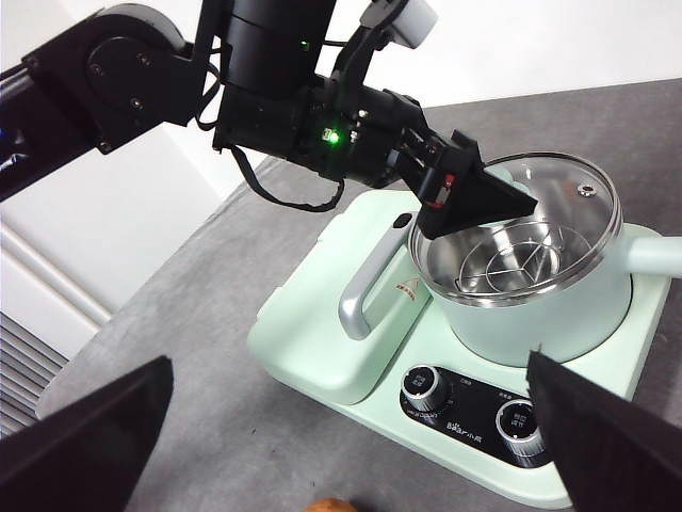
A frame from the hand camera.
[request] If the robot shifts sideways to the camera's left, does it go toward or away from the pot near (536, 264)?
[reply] Away from.
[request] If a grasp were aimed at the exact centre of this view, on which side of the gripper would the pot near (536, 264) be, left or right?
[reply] Right.
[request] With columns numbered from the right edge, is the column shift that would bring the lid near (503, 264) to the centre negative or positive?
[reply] Positive.
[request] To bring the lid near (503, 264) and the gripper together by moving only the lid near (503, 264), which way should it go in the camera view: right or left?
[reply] Left.
